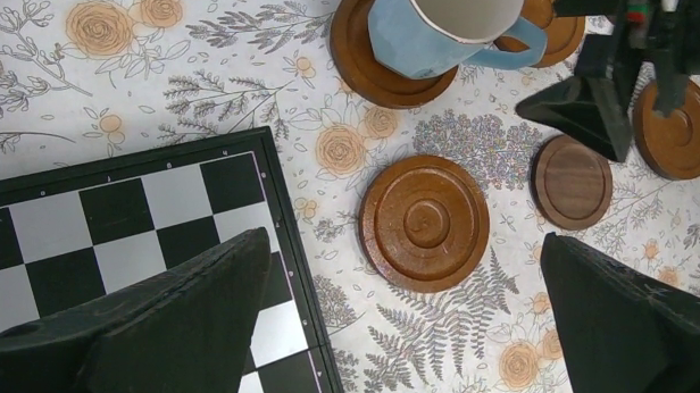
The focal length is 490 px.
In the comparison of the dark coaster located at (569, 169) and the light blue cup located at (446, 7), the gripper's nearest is the light blue cup.
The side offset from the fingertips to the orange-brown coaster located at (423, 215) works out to 10mm right.
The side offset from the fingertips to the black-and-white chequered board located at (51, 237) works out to 216mm left.
